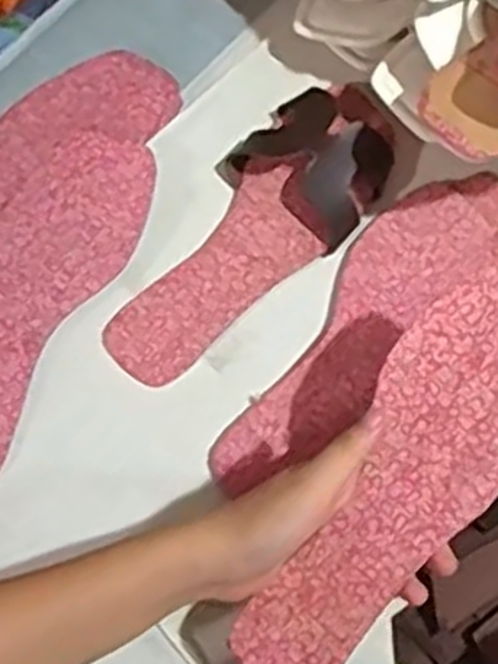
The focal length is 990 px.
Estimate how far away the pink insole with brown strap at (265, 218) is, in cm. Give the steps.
Edge pixels: (114, 361), (384, 116)
Real span ~ 23.5 cm
Apparent span = sqrt((384 - 114)**2 + (361 - 116)**2) = 365 px
Distance = focal length * real span / apparent span = 990 * 23.5 / 365 = 63.7 cm
